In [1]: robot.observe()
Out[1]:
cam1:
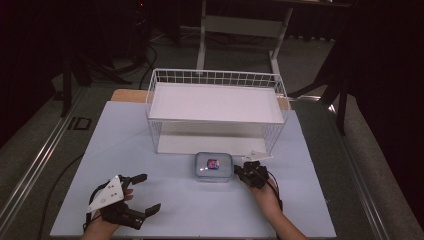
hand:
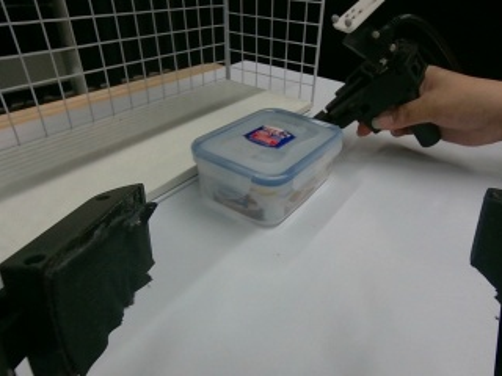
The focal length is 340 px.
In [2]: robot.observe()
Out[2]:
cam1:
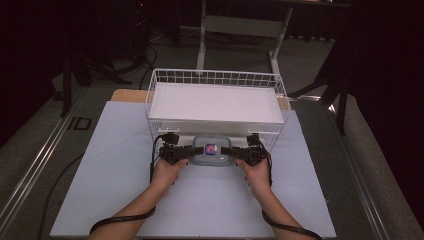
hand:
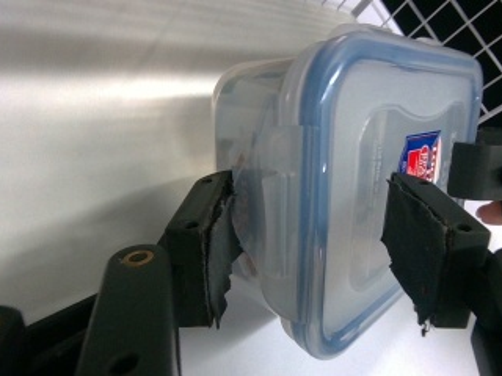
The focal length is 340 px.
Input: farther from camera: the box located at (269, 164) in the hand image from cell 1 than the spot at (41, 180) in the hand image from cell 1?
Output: no
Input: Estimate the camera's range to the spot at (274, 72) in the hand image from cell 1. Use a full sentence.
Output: The distance from the camera to the spot at (274, 72) in the hand image from cell 1 is 652 millimetres.
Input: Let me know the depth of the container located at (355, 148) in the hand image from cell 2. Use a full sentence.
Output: The container located at (355, 148) in the hand image from cell 2 is at a depth of 90 millimetres.
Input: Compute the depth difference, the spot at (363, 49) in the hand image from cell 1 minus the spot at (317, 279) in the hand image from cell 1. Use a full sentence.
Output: The depth gap between the spot at (317, 279) in the hand image from cell 1 and the farther spot at (363, 49) in the hand image from cell 1 is 88 millimetres.
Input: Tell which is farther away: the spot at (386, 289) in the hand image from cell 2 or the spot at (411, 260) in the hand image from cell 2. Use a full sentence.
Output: Given the spot at (386, 289) in the hand image from cell 2 and the spot at (411, 260) in the hand image from cell 2, the farther one from the lens is the spot at (386, 289) in the hand image from cell 2.
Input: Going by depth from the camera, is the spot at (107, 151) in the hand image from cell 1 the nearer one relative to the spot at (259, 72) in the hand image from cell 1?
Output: yes
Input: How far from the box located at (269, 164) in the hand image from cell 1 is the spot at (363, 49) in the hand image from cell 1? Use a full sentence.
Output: A string stretched from the spot at (363, 49) in the hand image from cell 1 to the box located at (269, 164) in the hand image from cell 1 would measure 161 millimetres.
